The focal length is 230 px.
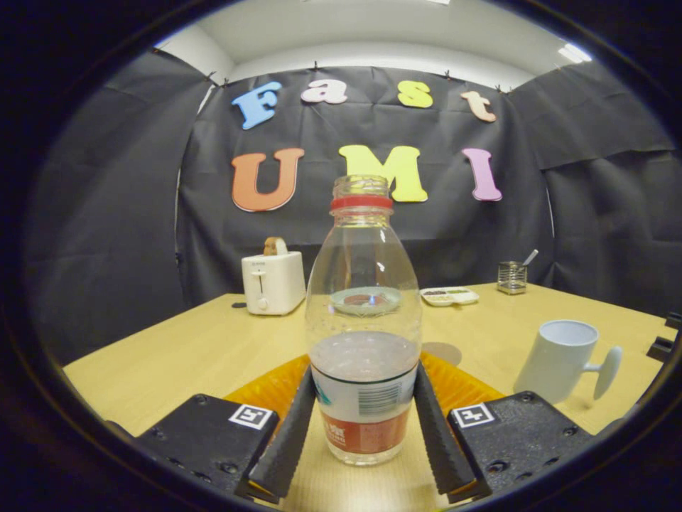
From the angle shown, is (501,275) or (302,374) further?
(501,275)

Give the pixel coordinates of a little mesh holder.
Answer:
(511, 277)

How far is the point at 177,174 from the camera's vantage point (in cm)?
77.2

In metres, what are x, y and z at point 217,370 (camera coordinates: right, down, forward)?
(-0.185, 0.185, 0.265)

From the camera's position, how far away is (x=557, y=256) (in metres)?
0.767

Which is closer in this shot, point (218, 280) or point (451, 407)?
point (451, 407)

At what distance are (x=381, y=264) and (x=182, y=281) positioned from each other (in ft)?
3.277

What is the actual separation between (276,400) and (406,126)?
1104mm

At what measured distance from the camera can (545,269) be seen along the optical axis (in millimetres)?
793

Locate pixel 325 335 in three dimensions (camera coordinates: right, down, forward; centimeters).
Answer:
(-0.8, 4.2, 10.1)

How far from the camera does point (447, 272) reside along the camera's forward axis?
812 mm

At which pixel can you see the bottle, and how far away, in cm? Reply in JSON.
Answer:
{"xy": [364, 334], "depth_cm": 9.7}

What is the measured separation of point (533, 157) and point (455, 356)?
1.258m

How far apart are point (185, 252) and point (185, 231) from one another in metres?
0.101

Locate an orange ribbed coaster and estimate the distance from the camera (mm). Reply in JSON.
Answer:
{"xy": [470, 387], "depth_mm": 81}

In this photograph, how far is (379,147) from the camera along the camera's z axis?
849 millimetres

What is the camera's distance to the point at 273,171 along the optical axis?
0.851 meters

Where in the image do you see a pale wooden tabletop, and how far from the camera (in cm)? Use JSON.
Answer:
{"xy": [186, 348], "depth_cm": 32.2}

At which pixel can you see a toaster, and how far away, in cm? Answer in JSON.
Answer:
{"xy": [272, 282], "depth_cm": 53.6}

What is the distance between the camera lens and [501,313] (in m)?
0.420

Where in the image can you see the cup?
(559, 358)

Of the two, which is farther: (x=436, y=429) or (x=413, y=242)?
(x=413, y=242)

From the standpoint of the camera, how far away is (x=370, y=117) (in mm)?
857
